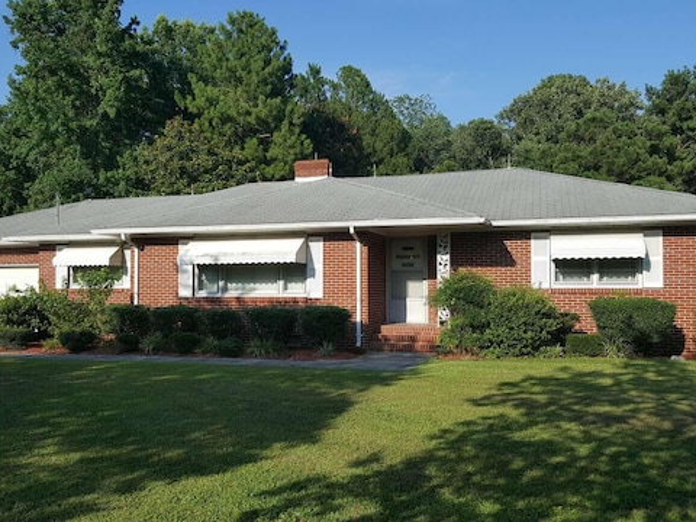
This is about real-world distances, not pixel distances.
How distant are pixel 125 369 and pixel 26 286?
27.8ft

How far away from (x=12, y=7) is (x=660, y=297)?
35390 millimetres

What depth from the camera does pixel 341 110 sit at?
48.7 metres

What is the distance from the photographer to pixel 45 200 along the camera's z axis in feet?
110

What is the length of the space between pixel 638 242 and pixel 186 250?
9895 mm

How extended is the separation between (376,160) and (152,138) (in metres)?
15.1

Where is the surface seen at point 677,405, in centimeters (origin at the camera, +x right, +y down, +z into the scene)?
(381, 167, 820)

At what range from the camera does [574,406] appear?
8159 mm

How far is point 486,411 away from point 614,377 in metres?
3.54

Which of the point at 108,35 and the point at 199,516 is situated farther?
the point at 108,35

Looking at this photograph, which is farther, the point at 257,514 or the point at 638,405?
the point at 638,405

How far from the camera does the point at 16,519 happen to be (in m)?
4.35

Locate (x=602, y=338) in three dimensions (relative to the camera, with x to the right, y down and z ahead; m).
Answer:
(4.89, 1.49, 13.57)

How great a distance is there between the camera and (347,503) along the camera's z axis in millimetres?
4771

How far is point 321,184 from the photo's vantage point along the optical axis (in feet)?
63.0

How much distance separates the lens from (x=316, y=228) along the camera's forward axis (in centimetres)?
1502

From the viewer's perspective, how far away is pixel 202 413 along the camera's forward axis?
302 inches

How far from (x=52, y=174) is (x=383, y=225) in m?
25.0

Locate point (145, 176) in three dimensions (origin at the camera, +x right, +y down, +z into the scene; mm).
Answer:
(-9987, -4187, 33631)

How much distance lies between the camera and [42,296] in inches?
641

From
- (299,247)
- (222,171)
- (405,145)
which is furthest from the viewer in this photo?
(405,145)

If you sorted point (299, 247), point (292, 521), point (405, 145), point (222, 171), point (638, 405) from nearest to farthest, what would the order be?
1. point (292, 521)
2. point (638, 405)
3. point (299, 247)
4. point (222, 171)
5. point (405, 145)

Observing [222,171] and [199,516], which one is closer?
[199,516]
